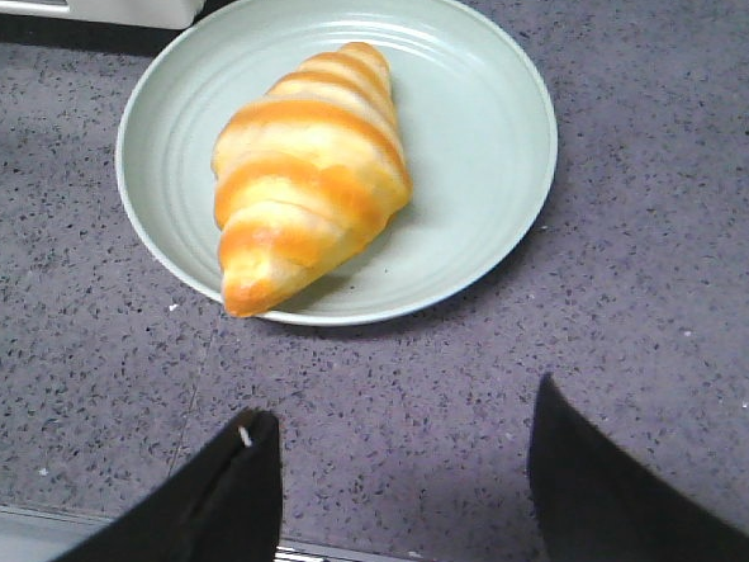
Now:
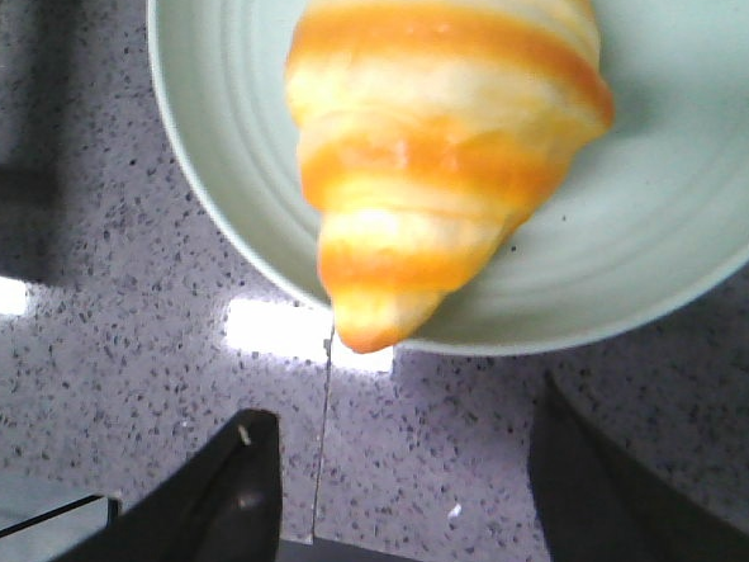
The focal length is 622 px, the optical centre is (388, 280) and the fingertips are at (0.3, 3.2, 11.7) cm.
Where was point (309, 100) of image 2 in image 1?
[230, 150]
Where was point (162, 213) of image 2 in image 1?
[84, 260]
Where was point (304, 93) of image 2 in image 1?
[227, 147]
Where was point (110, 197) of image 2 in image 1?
[43, 247]
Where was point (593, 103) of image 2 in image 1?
[398, 167]
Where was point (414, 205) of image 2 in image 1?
[291, 201]
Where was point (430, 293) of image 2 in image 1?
[294, 264]
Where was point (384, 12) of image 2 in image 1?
[283, 104]
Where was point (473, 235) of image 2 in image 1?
[325, 227]
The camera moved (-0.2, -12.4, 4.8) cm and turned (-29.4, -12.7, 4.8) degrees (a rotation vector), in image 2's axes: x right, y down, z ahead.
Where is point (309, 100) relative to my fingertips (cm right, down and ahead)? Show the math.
Same point in image 1: (230, 150)
Lens distortion: small
Without the rotation = (230, 150) rotated by (29.4, 12.7, -4.8) degrees = (322, -237)
Parallax in y = -237 - 100 = -337 px
Pixels from centre = -237 - 280 = -517 px
Depth = (focal length × move down - pixels from centre × move ahead) / parallax = (622 × (-12.4) - (-517) × 4.8) / (-337) = (-7712.8 - (-2481.6)) / (-337) = -5231.2 / (-337) = 15.5 cm
Right of the camera = (x - centre x) × depth / focal length = (309 - 388) × 15.5 / 622 = -2.0 cm
Down from the camera = (y - centre y) × depth / focal length = (100 - 280) × 15.5 / 622 = -4.5 cm
From the fingertips = (right, down, depth) - fingertips = (-2.0, -4.5, 15.5) - (0.3, 3.2, 11.7) = (-2.3, -7.7, 3.8) cm
If I closed now, would that point be between the fingertips? no
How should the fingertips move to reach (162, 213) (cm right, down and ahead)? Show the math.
Same point in image 1: (84, 260)
Lens distortion: small
Without the rotation = (84, 260) rotated by (29.4, 12.7, -4.8) degrees = (197, -56)
Parallax in y = -56 - 213 = -269 px
Pixels from centre = -56 - 280 = -336 px
Depth = (focal length × move down - pixels from centre × move ahead) / parallax = (622 × (-12.4) - (-336) × 4.8) / (-269) = (-7712.8 - (-1612.8)) / (-269) = -6100 / (-269) = 22.7 cm
Right of the camera = (x - centre x) × depth / focal length = (162 - 388) × 22.7 / 622 = -8.2 cm
Down from the camera = (y - centre y) × depth / focal length = (213 - 280) × 22.7 / 622 = -2.4 cm
From the fingertips = (right, down, depth) - fingertips = (-8.2, -2.4, 22.7) - (0.3, 3.2, 11.7) = (-8.5, -5.6, 11.0) cm
If I closed now, would that point be between the fingertips? no
